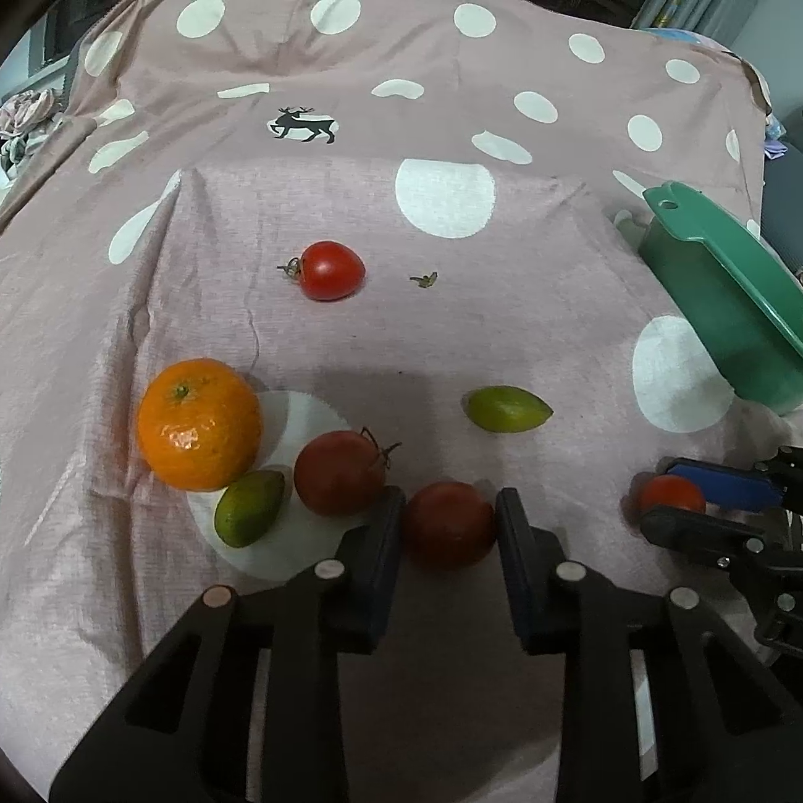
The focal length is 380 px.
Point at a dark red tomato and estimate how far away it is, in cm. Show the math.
Position in the image: (447, 525)
Edge pixels: (449, 481), (449, 571)
Size in pixels = 571 − 481 = 90 px
Physical size ≈ 2.7 cm
Depth = focal length × physical size / size in pixels = 380 × 2.7 / 90 = 11.4 cm
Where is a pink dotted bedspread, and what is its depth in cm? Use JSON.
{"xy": [516, 322], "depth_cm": 18.7}
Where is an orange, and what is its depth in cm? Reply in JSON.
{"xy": [199, 424], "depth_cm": 8.7}
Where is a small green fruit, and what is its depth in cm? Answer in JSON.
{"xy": [249, 507], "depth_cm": 9.9}
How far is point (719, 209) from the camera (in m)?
0.252
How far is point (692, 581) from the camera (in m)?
0.129
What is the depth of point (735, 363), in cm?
17.9
